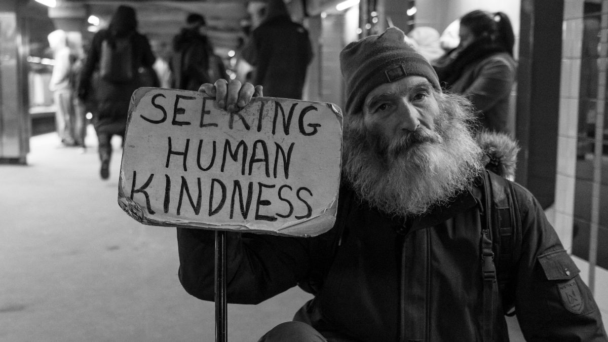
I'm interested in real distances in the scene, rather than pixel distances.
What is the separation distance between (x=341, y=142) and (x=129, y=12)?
17.5 feet

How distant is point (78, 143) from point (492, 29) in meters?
8.81

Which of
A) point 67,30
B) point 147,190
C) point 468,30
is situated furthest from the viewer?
point 67,30

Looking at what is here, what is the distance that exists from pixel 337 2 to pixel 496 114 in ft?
21.6

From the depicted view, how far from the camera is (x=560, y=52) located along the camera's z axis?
3785mm

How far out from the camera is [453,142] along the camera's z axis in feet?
5.52

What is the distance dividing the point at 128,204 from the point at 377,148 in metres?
0.66

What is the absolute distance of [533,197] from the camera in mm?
1613

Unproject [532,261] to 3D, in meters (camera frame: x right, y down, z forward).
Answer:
(0.53, 0.21, 1.53)

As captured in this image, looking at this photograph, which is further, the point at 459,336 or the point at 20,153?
the point at 20,153

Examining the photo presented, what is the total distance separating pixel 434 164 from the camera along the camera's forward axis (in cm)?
161

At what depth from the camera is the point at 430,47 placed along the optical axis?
14.0ft

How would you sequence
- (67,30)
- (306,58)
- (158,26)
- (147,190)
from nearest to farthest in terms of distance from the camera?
(147,190)
(306,58)
(67,30)
(158,26)

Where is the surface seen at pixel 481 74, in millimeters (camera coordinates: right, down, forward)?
(903, -493, 3391)

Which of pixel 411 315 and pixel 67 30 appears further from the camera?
pixel 67 30

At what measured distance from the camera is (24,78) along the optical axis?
8.31 m

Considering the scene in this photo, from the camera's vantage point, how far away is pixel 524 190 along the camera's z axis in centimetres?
163

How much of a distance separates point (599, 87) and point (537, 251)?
1396mm

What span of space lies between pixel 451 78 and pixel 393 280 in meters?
2.24

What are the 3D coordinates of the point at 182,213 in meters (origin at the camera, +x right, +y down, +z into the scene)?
(-0.24, 0.09, 1.33)

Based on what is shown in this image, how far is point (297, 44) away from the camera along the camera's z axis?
5.76m

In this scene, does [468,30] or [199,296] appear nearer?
[199,296]

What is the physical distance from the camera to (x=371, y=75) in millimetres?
1689
